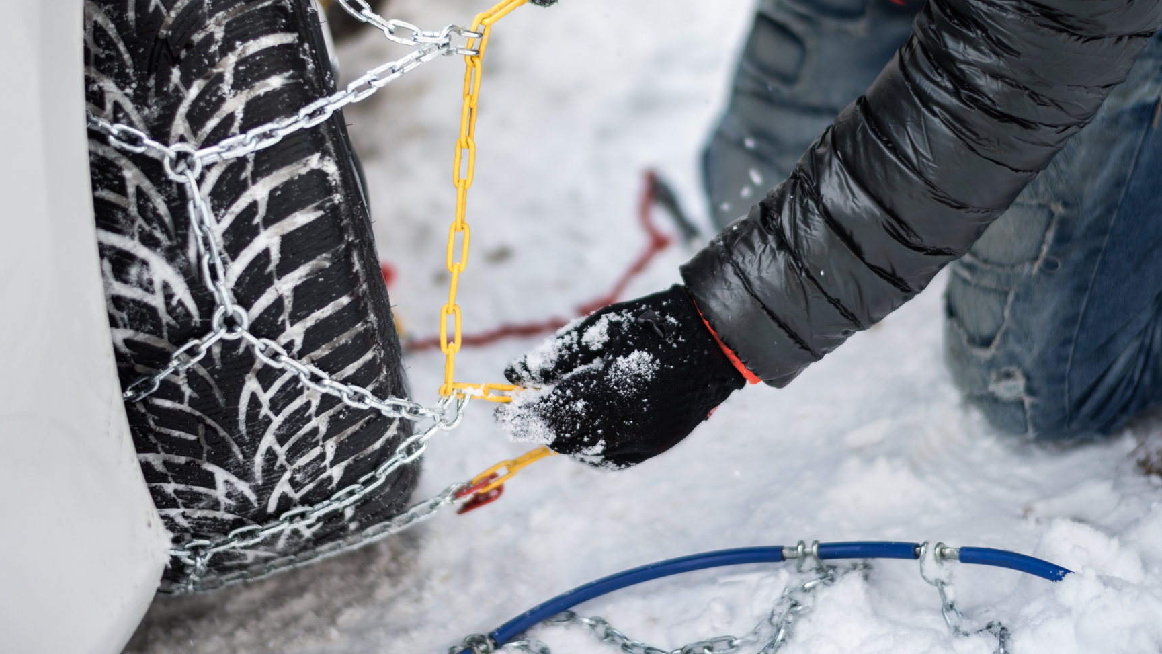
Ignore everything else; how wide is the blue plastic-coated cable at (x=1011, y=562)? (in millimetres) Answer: 11 mm
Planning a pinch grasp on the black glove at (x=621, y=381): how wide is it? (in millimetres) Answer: 100 mm
